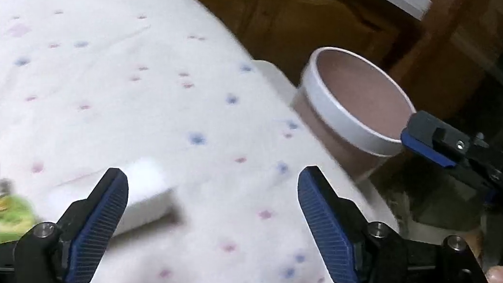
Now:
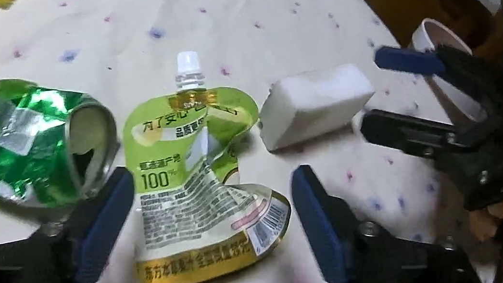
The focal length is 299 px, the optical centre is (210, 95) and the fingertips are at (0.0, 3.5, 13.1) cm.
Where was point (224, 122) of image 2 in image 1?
[3, 233]
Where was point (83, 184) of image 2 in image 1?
out of view
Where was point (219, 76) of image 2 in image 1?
[28, 175]
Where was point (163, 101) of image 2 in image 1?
out of view
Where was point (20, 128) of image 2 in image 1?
out of view
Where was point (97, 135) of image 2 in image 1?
out of view
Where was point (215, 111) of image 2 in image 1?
out of view
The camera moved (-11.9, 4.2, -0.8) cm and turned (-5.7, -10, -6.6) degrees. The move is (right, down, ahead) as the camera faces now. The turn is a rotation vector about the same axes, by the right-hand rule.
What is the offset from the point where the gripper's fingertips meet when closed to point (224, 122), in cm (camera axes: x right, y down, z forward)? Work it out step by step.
In image 1: (3, 233)
Lens distortion: too large to triangulate
Depth ≈ 17.1 cm
Right of the camera = (x - centre x) · depth / focal length = (224 - 210) · 17.1 / 299 = 0.8 cm
Down from the camera = (y - centre y) · depth / focal length = (122 - 95) · 17.1 / 299 = 1.5 cm
Offset = (right, down, depth) - fingertips = (0.8, 1.5, 17.1) - (0.0, 3.5, 13.1) = (0.8, -2.0, 4.0) cm
If I closed now, would that point be between the fingertips? no
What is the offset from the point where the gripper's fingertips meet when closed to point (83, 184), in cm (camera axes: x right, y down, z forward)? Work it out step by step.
In image 1: out of view, so can't triangulate
Depth ≈ 12.9 cm
Right of the camera ≈ -6.1 cm
Down from the camera ≈ 4.2 cm
Offset = (right, down, depth) - fingertips = (-6.1, 4.2, 12.9) - (0.0, 3.5, 13.1) = (-6.1, 0.7, -0.2) cm
If I closed now, would that point be between the fingertips? no
